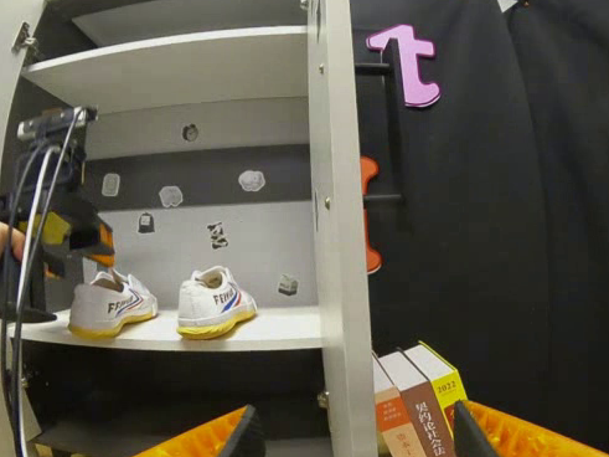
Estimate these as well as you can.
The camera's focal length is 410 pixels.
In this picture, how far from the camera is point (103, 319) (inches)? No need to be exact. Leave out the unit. 18
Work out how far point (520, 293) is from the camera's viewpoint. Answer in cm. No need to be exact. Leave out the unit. 85
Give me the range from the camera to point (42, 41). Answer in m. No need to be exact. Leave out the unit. 0.49
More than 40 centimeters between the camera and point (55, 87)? yes
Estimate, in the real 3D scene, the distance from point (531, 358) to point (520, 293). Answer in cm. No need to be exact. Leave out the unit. 20
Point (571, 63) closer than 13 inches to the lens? no
